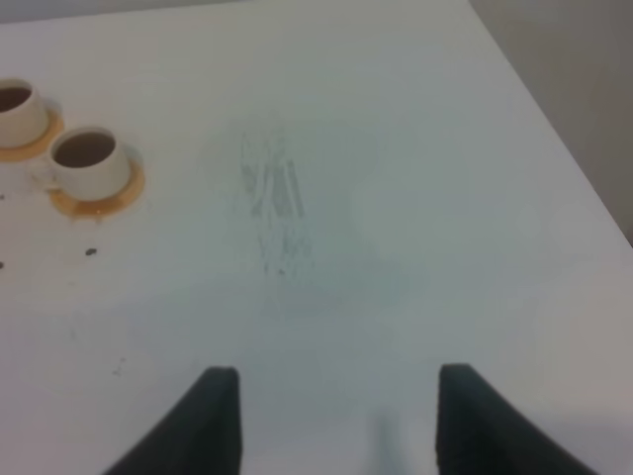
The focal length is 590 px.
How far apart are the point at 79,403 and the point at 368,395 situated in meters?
0.30

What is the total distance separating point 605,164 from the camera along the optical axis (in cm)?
82.4

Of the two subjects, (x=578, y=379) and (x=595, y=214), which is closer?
(x=578, y=379)

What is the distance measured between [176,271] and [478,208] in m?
0.24

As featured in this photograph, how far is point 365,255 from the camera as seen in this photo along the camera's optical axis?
1.484 ft

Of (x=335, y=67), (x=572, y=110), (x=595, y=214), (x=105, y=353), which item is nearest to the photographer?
(x=105, y=353)

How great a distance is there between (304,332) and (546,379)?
0.16 meters

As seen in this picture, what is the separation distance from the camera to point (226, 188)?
49.9cm

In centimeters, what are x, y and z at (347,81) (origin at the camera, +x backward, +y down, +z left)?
(-59.3, -15.9, -3.3)

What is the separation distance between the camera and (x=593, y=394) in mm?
102

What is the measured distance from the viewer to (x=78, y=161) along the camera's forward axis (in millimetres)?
481

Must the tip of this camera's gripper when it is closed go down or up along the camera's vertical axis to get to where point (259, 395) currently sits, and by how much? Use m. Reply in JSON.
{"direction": "down", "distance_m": 0.067}

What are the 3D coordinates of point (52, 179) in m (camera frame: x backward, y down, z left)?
(-0.480, -0.050, 0.209)

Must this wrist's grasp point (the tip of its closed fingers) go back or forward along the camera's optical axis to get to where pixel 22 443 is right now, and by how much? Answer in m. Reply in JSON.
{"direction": "back", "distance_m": 0.031}

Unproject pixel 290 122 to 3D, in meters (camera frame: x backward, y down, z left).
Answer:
(-0.554, -0.111, 0.022)

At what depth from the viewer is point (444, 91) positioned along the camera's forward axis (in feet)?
1.91

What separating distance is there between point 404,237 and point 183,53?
323 mm

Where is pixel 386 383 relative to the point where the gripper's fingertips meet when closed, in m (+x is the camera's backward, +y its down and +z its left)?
(-0.265, 0.061, -0.042)

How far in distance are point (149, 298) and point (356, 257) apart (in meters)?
0.15

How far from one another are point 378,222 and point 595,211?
17.4 cm

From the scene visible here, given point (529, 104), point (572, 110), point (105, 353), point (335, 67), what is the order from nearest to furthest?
point (105, 353)
point (529, 104)
point (335, 67)
point (572, 110)

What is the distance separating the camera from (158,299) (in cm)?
42.7

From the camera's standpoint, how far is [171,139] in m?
0.54

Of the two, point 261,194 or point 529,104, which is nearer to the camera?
point 261,194

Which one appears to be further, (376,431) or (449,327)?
(449,327)

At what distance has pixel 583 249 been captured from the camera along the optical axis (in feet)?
1.49

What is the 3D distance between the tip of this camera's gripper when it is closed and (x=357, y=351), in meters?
0.28
